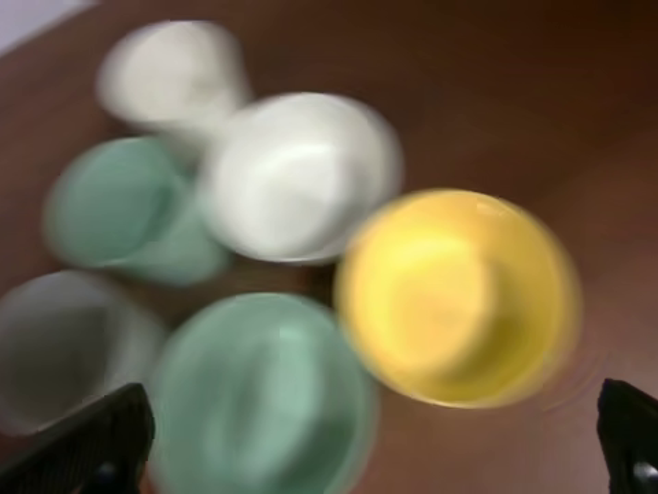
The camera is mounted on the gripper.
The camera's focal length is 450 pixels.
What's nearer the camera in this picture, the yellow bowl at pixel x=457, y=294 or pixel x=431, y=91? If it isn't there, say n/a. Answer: the yellow bowl at pixel x=457, y=294
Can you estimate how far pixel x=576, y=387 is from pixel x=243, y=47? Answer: 370 mm
